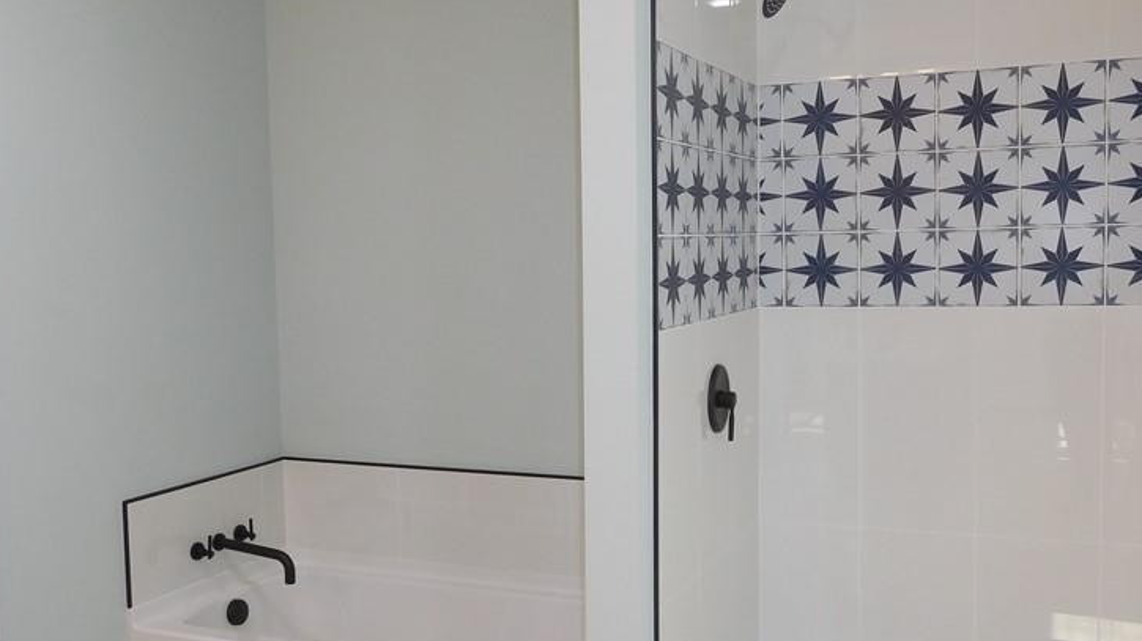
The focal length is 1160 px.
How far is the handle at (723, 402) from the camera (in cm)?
294.1
